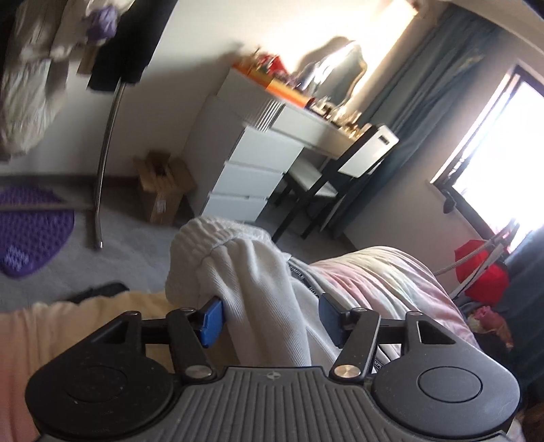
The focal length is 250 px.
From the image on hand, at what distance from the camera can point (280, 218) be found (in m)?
1.792

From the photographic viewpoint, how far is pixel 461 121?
1.386 metres

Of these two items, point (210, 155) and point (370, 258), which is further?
point (210, 155)

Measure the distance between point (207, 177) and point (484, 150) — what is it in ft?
6.410

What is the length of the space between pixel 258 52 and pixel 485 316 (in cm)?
195.9

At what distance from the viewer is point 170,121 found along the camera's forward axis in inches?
43.49

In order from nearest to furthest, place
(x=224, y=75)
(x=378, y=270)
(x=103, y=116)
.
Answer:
1. (x=378, y=270)
2. (x=103, y=116)
3. (x=224, y=75)

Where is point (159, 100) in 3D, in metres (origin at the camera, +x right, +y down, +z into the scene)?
(-0.554, -0.648, 0.990)

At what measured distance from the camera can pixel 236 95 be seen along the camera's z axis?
99.6cm

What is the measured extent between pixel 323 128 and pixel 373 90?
0.964 m

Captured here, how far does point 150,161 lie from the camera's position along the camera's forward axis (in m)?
1.175

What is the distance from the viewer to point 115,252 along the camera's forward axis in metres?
0.922

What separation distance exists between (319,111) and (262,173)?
0.501 meters

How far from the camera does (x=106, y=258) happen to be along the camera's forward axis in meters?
0.878

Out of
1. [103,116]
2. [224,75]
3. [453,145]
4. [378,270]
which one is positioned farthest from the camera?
[453,145]

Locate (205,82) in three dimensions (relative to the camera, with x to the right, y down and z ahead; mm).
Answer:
(-347, -758, 1044)

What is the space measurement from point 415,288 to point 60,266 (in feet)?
3.989

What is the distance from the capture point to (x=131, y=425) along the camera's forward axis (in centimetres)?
3.6

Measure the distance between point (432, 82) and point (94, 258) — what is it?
236.9cm

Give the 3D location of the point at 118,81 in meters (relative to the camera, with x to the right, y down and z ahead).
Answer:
(-0.467, -0.459, 0.535)

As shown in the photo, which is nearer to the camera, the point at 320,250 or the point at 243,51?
the point at 243,51

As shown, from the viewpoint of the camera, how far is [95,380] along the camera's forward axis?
4.6 centimetres

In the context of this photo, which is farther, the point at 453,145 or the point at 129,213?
the point at 453,145
